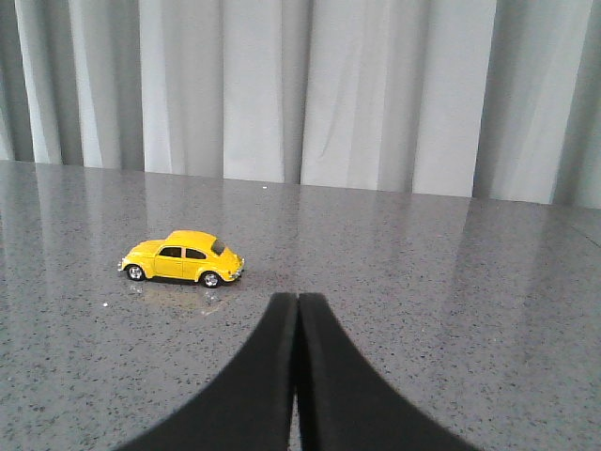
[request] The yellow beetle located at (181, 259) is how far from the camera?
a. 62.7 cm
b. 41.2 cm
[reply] b.
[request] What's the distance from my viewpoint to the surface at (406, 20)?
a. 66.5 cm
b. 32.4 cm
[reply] a.
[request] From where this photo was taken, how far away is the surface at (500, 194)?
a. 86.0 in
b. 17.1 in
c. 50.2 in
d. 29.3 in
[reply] d.
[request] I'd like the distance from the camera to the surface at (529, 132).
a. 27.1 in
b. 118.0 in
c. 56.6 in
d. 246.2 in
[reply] a.
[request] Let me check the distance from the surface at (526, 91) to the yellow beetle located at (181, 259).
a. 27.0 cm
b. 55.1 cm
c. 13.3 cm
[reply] b.
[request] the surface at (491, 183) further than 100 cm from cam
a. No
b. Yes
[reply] a.
